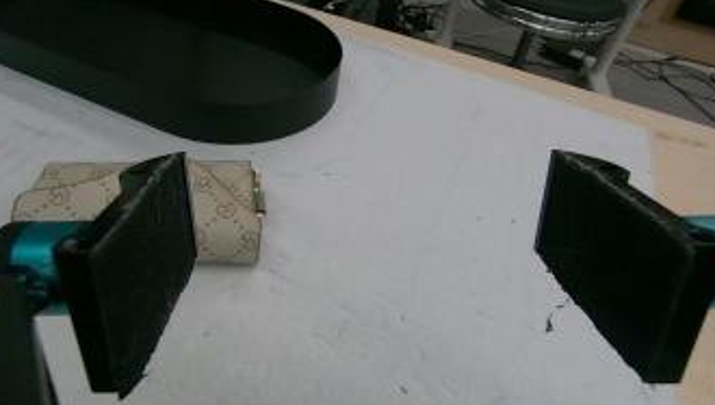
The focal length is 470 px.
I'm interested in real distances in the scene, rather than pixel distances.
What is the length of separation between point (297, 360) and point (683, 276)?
15.3 cm

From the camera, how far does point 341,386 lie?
7.52 inches

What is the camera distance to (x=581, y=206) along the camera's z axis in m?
0.098

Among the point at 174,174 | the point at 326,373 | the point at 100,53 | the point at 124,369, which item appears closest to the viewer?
the point at 124,369

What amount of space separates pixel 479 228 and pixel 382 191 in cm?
6.0

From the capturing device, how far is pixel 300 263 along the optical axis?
234 mm

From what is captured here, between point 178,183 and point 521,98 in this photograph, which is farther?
point 521,98

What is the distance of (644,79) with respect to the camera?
1.953 meters

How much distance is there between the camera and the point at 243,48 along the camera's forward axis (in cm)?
37.4

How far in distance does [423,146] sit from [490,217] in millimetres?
71

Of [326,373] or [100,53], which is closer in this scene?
[326,373]

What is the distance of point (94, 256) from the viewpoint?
6.6 centimetres

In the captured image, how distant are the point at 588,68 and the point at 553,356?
179.6 cm

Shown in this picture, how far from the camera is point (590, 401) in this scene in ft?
0.671

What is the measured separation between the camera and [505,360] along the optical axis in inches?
8.36

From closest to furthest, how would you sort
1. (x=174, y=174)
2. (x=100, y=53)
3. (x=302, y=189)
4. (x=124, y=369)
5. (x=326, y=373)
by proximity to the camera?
(x=124, y=369), (x=174, y=174), (x=326, y=373), (x=302, y=189), (x=100, y=53)

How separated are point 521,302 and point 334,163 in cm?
13.3

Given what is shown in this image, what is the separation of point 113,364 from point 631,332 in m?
0.087

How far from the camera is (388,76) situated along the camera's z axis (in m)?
0.382

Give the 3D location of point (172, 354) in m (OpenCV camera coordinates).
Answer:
(-0.077, 0.063, 0.188)

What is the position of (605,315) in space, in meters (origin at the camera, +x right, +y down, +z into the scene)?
(0.047, 0.021, 0.091)

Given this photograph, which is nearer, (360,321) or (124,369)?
(124,369)

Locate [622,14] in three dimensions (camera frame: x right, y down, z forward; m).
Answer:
(0.537, -0.384, 0.990)
